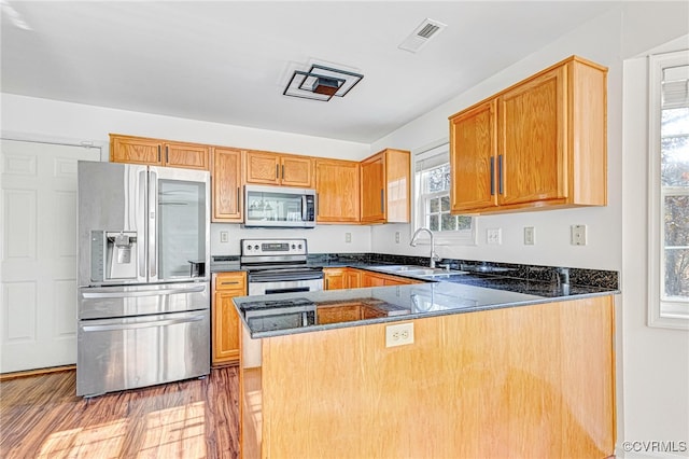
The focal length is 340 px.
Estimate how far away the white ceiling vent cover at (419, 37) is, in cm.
209.4
